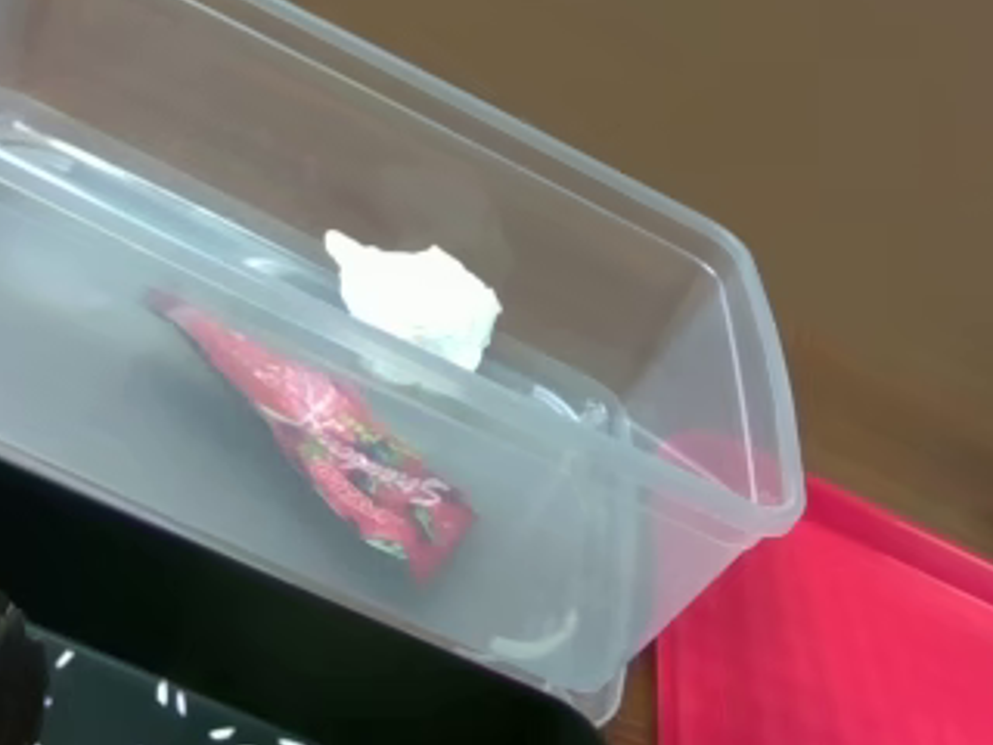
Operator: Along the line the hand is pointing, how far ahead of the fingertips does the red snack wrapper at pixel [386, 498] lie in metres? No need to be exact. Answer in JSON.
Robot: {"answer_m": 0.16}
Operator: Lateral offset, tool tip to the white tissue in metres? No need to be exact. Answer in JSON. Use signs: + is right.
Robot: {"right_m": -0.04}
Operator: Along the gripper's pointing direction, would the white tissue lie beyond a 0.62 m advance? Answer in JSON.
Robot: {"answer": false}
